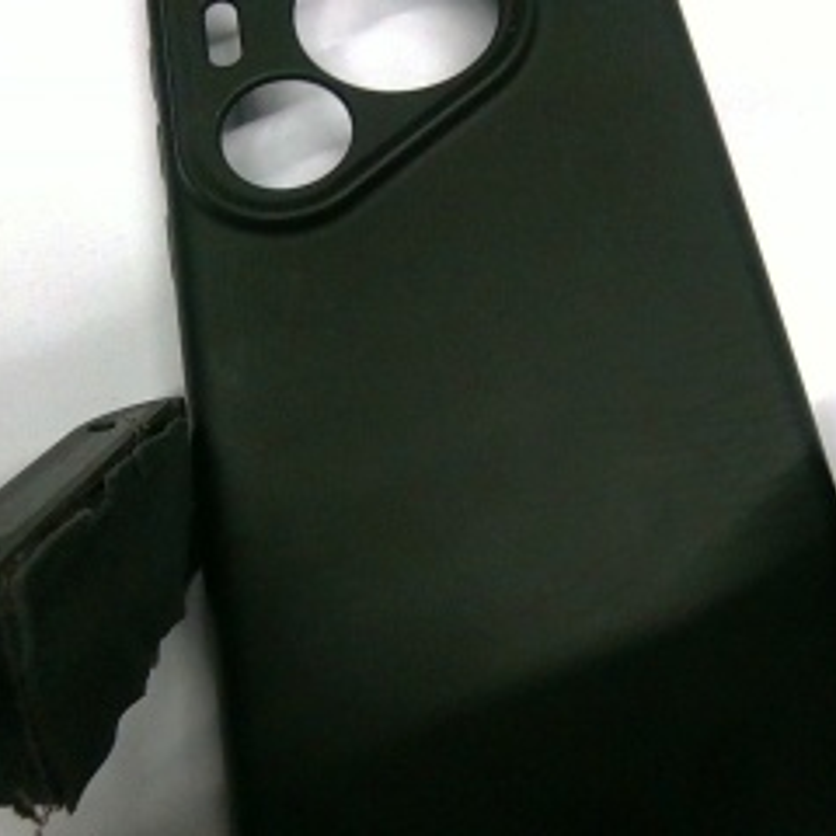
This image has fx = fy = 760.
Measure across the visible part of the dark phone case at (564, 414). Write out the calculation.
Physical size ≈ 7.5 cm
Edges: (200, 451), (803, 390)
Apparent size = √((803 - 200)² + (451 - 390)²) = 606 px
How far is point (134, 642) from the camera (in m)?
0.07
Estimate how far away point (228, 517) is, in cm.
8.3
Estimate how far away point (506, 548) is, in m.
0.08
